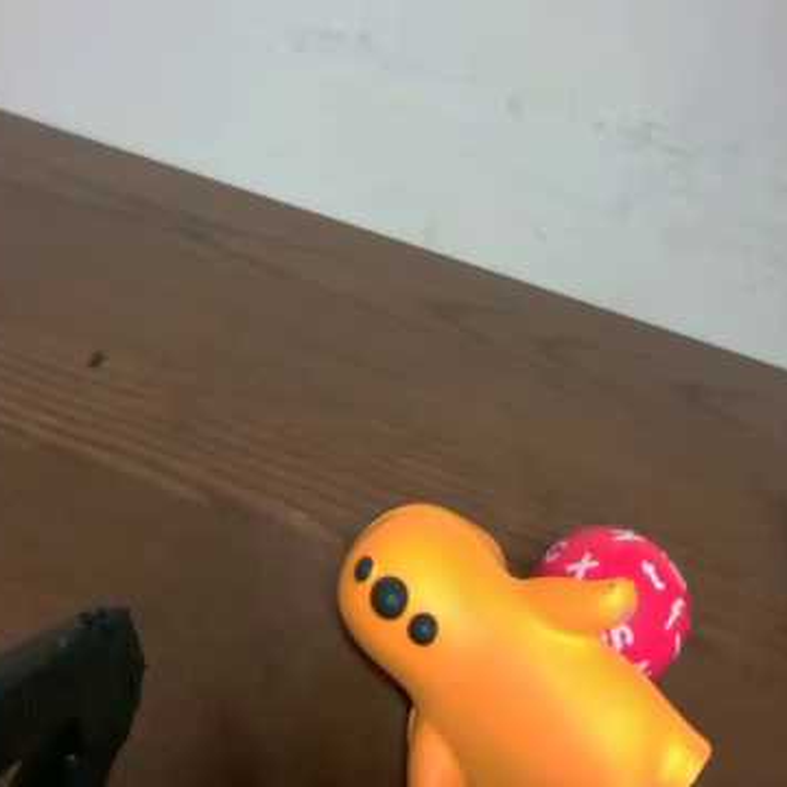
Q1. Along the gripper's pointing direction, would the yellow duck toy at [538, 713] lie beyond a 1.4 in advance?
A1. yes

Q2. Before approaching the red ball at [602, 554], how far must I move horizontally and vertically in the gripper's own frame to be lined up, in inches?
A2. It's 2.1 in to the right and 4.1 in down in the gripper's frame.

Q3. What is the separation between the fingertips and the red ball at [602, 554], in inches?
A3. 7.5 in away.

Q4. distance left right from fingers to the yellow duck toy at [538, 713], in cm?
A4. Estimate: 2.3 cm to the right.

